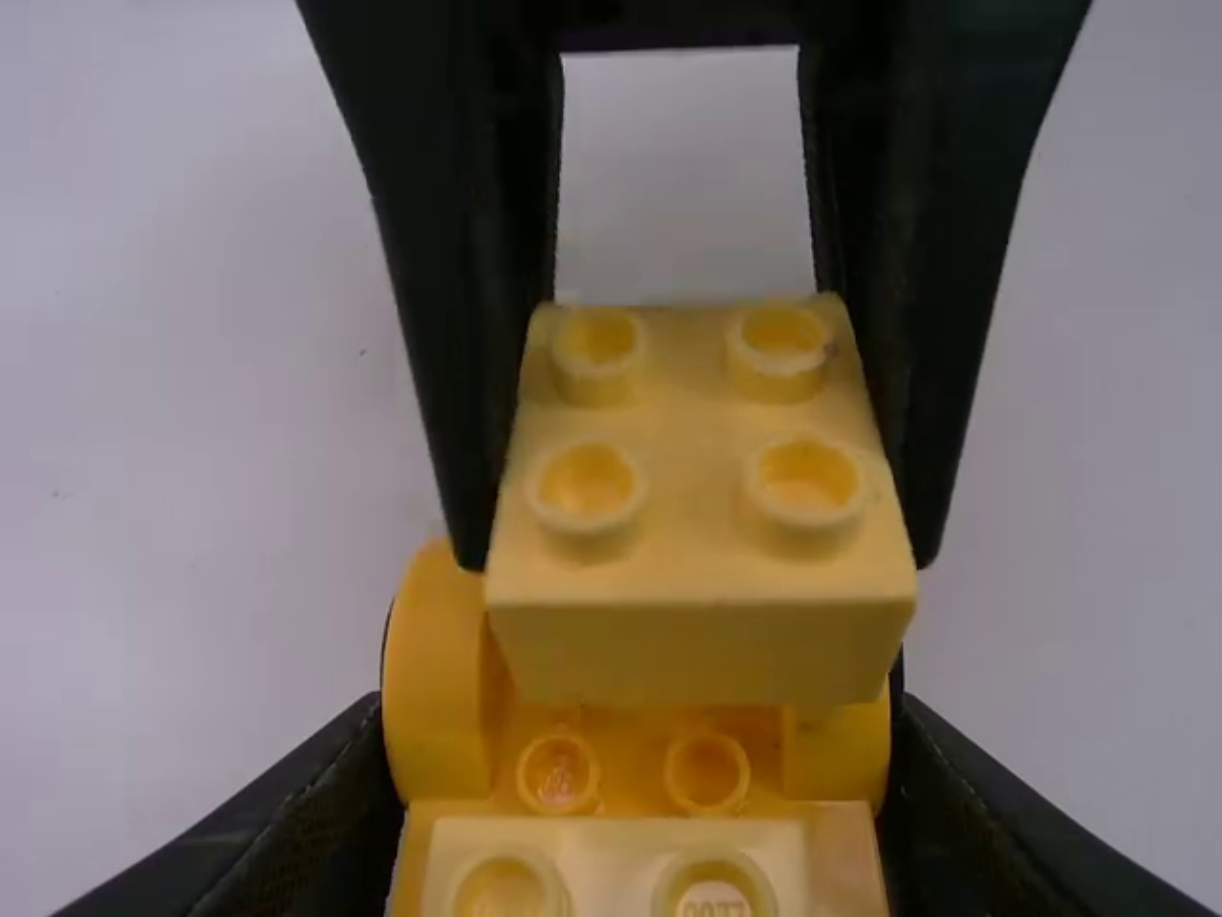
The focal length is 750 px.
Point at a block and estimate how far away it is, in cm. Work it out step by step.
Location: (701, 539)
Edges: (499, 501), (896, 501)
Size in the image = 896 - 499 = 397 px
Actual size ≈ 3.3 cm
Depth = focal length × actual size / size in the image = 750 × 3.3 / 397 = 6.2 cm
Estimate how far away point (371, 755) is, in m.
0.081
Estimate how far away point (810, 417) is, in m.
0.067
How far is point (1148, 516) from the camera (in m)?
0.123
